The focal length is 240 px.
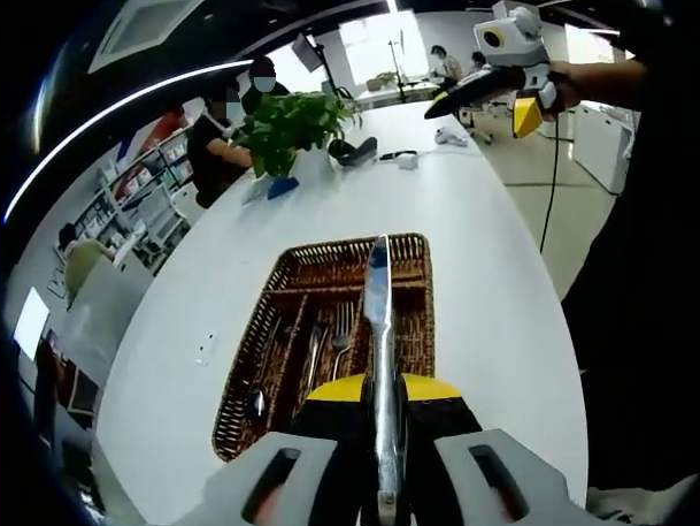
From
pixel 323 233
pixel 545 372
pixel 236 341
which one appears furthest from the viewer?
pixel 323 233

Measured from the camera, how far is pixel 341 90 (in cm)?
281.3

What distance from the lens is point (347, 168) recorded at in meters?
0.77

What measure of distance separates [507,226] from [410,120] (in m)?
0.97

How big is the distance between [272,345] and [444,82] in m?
3.65

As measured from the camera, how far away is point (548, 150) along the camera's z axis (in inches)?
74.73

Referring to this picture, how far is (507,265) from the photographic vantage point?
1.034 feet

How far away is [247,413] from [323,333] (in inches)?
6.50

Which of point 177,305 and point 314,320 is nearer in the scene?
point 314,320

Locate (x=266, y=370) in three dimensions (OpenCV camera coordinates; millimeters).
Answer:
(-126, 154, 317)

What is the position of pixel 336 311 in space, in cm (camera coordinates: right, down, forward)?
(-2.0, 6.9, 34.4)

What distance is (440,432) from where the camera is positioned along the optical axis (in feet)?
0.20

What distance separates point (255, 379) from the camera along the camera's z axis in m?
0.31

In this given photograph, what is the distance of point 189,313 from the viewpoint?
493 mm

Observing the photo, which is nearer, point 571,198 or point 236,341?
point 236,341

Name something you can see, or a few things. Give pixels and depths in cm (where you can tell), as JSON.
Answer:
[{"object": "white table", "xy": [489, 243], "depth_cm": 35.8}, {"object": "knife", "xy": [378, 324]}, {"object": "spoon", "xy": [256, 402], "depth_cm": 27.3}, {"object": "wicker cutlery tray", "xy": [414, 324], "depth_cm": 29.9}]

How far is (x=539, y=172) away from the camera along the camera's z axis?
1.64 meters

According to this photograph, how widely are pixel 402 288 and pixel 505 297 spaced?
5.79 inches
